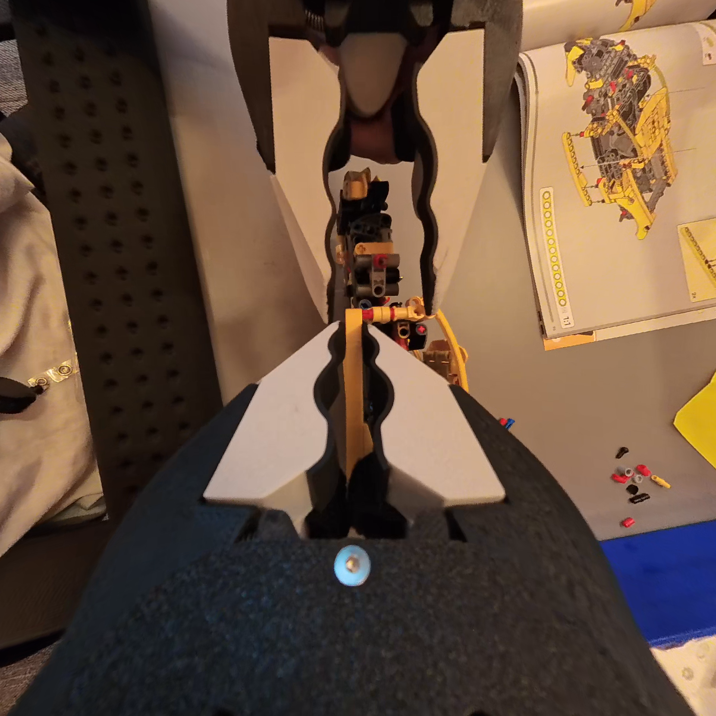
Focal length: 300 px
- How far off is the surface at (680, 519) from whoever took this picture?
- 28.7 cm
- How far off is the surface at (551, 432) from whoever took this picture?
- 27.9 cm
- How far off is the surface at (593, 84) from whoever took this picture?
- 24.7 cm
- How far off is the surface at (548, 342) from whoever took this picture?
- 27.8 cm
